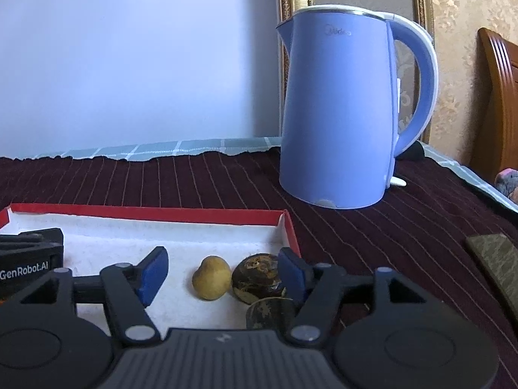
Between the dark brown fruit at (259, 278) and the blue electric kettle, the object deeper in the scene is the blue electric kettle.
The camera sees the small tan fruit at (210, 278) at a depth of 187 millimeters.
The physical width of the small tan fruit at (210, 278) comes out to 27 millimeters.
The straight-line distance between the dark brown fruit at (259, 278) and the small tan fruit at (210, 278) is 34 millimeters.
